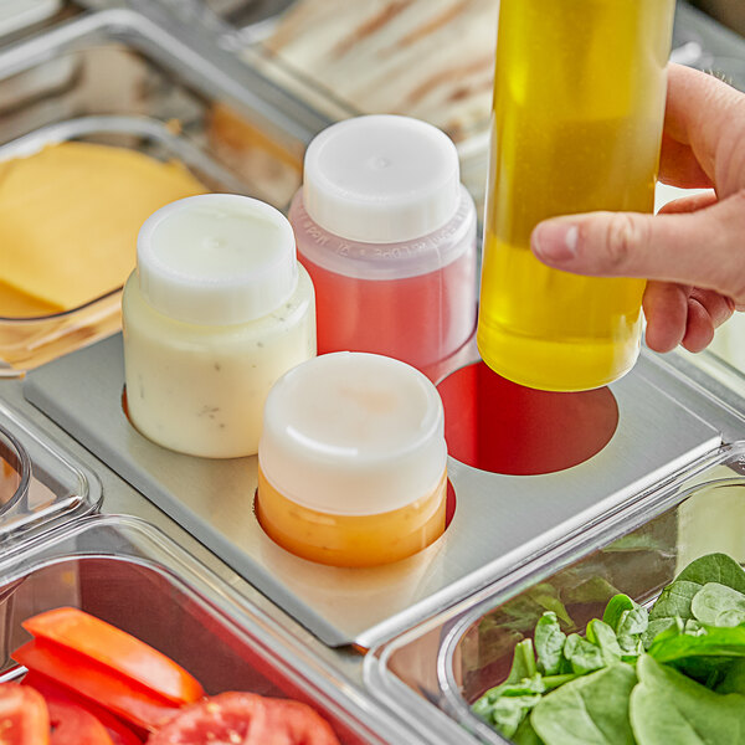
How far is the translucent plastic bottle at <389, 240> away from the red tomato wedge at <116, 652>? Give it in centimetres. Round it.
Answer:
About 17 centimetres
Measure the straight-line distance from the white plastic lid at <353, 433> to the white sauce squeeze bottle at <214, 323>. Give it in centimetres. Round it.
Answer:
About 6 centimetres
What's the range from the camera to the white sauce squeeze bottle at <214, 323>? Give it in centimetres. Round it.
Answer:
About 67 centimetres
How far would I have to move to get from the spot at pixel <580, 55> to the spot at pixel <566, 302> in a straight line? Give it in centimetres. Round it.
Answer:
About 8 centimetres
